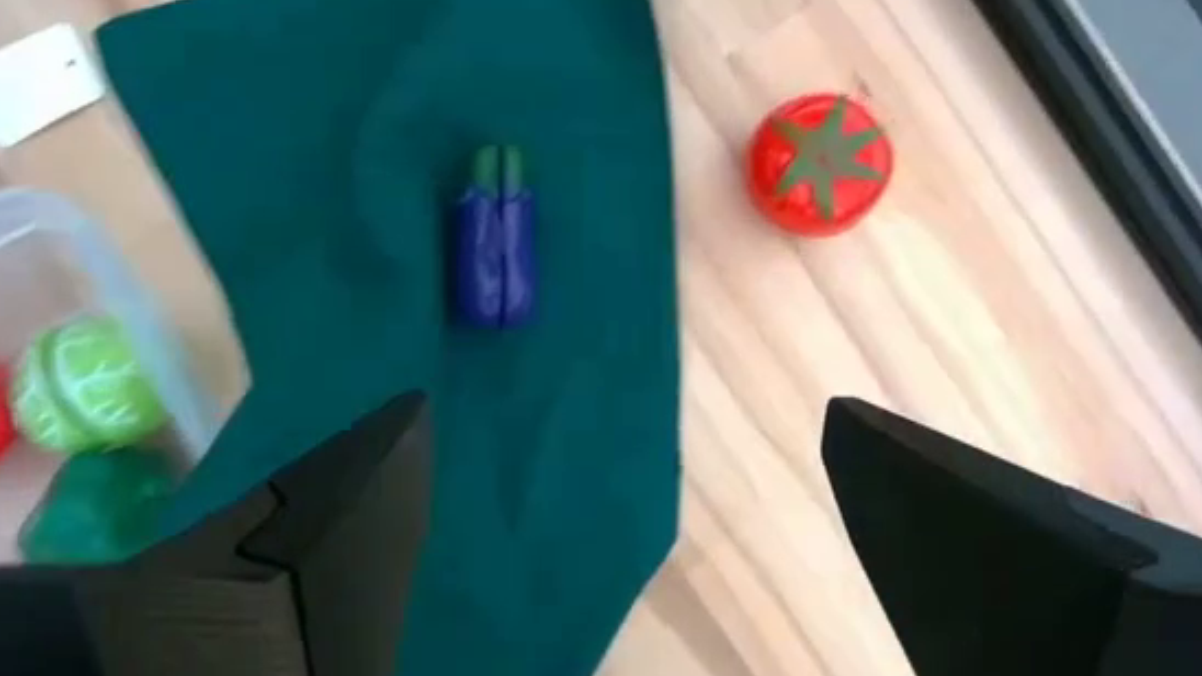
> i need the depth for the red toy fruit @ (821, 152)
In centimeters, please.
roughly 26.3 centimeters
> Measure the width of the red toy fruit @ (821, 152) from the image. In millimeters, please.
roughly 51 millimeters
